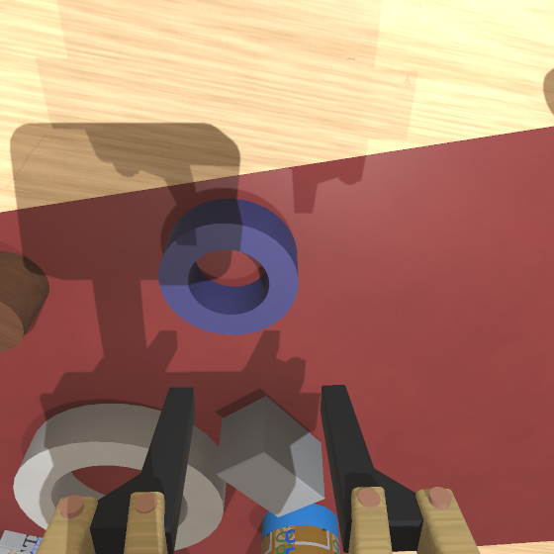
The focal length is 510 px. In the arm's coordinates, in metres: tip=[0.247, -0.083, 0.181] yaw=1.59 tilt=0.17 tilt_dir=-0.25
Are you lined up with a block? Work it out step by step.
Block: at (270, 458)
Going straight down, the gripper lands at: (266, 242)
Error right in the image ≈ 0.003 m
Error up in the image ≈ -0.099 m
Image right, in the arm's axes = (cos(yaw), sin(yaw)) = (cos(1.59), sin(1.59)) = (-0.019, 1.000)
Image up, in the arm's axes = (-sin(yaw), cos(yaw)) = (-1.000, -0.019)
Move = error right × image right + error up × image up = 0.003 × (-0.019, 1.000) + (-0.099) × (-1.000, -0.019) = (0.099, 0.005) m
New position = tip + move = (0.247, -0.083) + (0.099, 0.005) = (0.346, -0.078) m
Length of the move = √(0.099² + 0.005²) = 0.099 m
Lined up (within 0.02 m)? 0.099 ≥ 0.02, so no
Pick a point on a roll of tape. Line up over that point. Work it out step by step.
Roll of tape: at (218, 299)
Going straight down, the gripper lands at: (266, 242)
Error right in the image ≈ -0.020 m
Error up in the image ≈ -0.022 m
Image right, in the arm's axes = (cos(yaw), sin(yaw)) = (cos(1.59), sin(1.59)) = (-0.019, 1.000)
Image up, in the arm's axes = (-sin(yaw), cos(yaw)) = (-1.000, -0.019)
Move = error right × image right + error up × image up = -0.020 × (-0.019, 1.000) + (-0.022) × (-1.000, -0.019) = (0.022, -0.020) m
New position = tip + move = (0.247, -0.083) + (0.022, -0.020) = (0.269, -0.103) m
Length of the move = √(0.022² + (-0.020)²) = 0.030 m
Lined up to begin with (within 0.02 m)? 0.030 ≥ 0.02, so no
